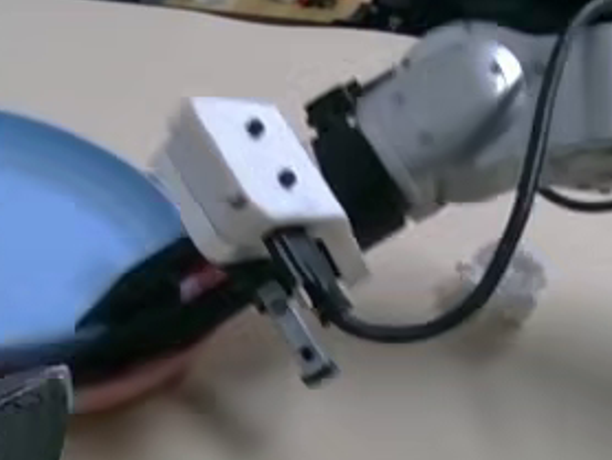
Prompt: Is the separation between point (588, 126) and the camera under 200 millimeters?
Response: No

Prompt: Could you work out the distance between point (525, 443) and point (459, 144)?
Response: Estimated: 119 millimeters.

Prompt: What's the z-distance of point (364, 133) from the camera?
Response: About 322 millimeters from the camera.

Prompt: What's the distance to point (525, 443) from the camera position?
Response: Around 331 millimeters.

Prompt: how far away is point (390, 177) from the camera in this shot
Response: Looks like 320 millimeters.

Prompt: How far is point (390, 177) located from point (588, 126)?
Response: Close to 70 millimeters.

